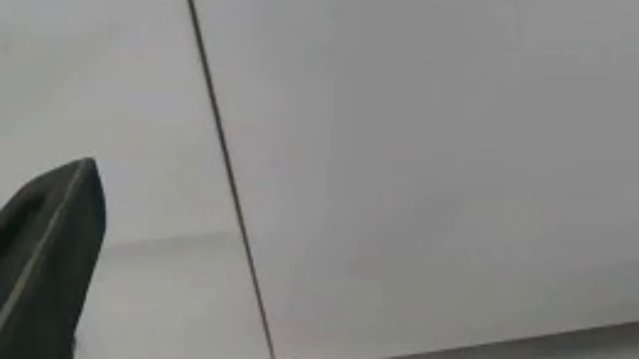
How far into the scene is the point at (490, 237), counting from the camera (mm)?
~542mm

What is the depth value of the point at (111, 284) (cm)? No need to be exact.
~51cm

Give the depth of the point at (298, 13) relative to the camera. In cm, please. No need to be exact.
~37cm

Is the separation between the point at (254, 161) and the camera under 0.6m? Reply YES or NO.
YES

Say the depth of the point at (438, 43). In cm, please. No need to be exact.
~39cm

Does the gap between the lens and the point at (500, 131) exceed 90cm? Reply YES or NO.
NO

